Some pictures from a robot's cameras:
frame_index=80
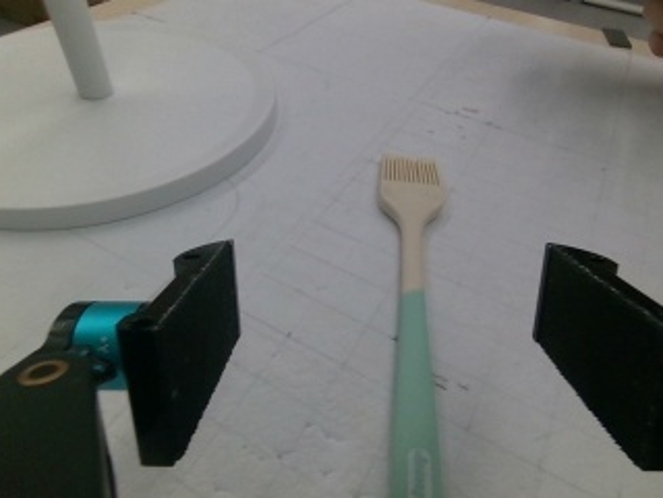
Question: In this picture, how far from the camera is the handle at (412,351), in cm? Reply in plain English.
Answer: Around 16.7 cm.

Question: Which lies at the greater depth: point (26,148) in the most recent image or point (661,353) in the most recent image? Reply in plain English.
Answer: Point (26,148) in the most recent image is more distant.

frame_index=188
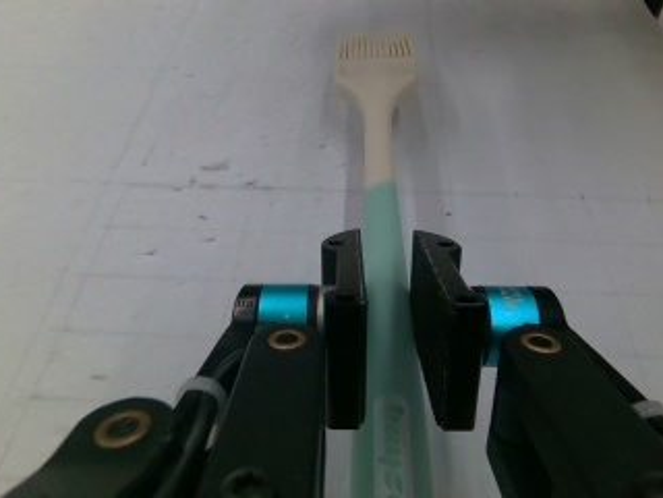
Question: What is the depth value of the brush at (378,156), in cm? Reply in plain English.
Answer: Depth: 14.0 cm.

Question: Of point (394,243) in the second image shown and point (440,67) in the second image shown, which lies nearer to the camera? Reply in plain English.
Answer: Going with point (394,243) in the second image shown.

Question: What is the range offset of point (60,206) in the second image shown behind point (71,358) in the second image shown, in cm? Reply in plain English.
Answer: Point (60,206) in the second image shown is farther by 3.5 cm.

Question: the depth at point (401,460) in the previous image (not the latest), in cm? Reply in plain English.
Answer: Roughly 14.0 cm.

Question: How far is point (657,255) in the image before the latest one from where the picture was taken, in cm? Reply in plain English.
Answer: It's roughly 21.2 cm from the lens.

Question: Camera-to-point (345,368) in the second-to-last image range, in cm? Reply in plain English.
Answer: 16.4 cm from the camera.

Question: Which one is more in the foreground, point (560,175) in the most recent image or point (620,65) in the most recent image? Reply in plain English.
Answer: Looks like point (560,175) in the most recent image.

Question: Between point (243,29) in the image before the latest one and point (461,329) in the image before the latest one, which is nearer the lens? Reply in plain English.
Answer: Going with point (461,329) in the image before the latest one.

